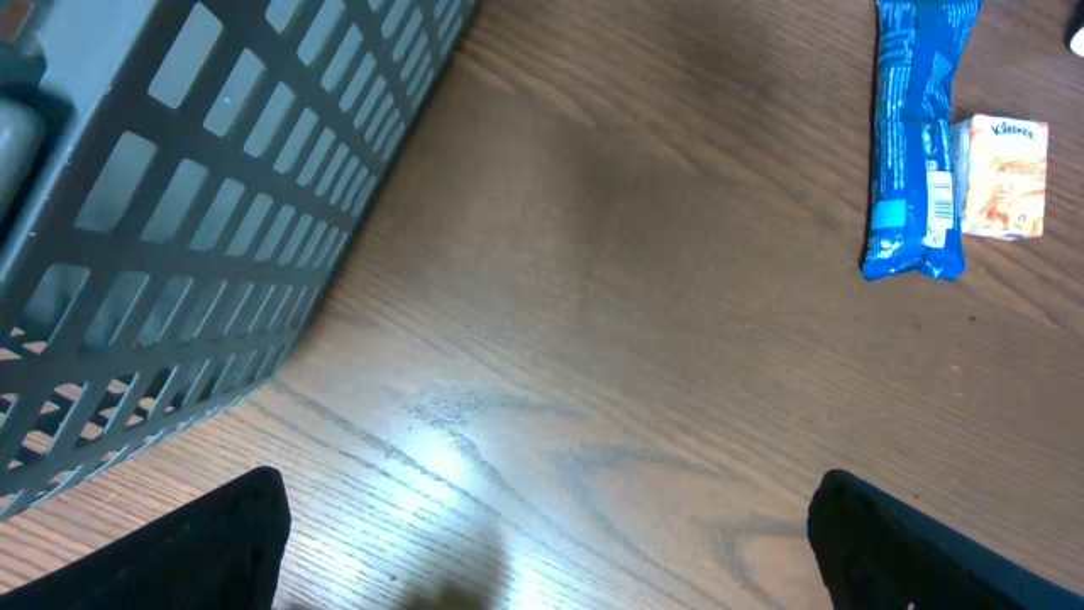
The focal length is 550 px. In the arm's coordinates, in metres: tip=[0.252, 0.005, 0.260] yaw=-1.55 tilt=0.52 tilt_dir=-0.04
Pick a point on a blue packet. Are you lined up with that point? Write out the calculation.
Blue packet: at (917, 239)
Spot straight below the gripper: (530, 381)
Error right in the picture ≈ 0.244 m
Error up in the picture ≈ 0.093 m
Picture right, in the arm's axes = (cos(yaw), sin(yaw)) = (cos(-1.55), sin(-1.55)) = (0.021, -1.000)
Picture up, in the arm's axes = (-sin(yaw), cos(yaw)) = (1.000, 0.021)
Move = error right × picture right + error up × picture up = 0.244 × (0.021, -1.000) + 0.093 × (1.000, 0.021) = (0.098, -0.242) m
New position = tip + move = (0.252, 0.005) + (0.098, -0.242) = (0.350, -0.237) m
Length of the move = √(0.098² + (-0.242)²) = 0.261 m
Lined up (within 0.02 m)? 0.261 ≥ 0.02, so no
